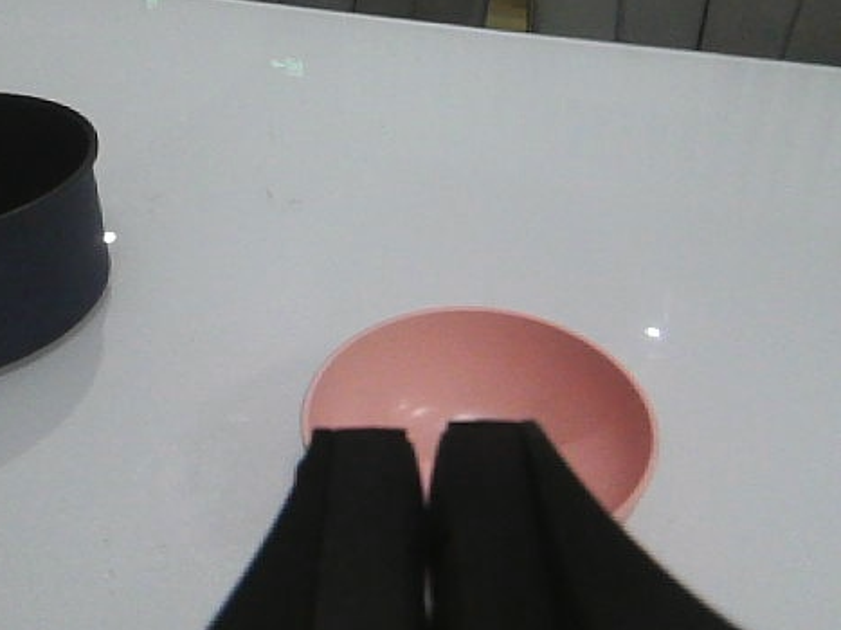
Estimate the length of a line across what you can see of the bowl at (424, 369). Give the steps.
Real size ≈ 13.2 cm
Edges: (315, 375), (655, 429)
Size in pixels = √((655 − 315)² + (429 − 375)²) = 344 px
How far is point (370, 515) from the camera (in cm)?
8.9
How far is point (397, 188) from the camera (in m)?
0.608
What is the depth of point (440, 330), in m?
0.396
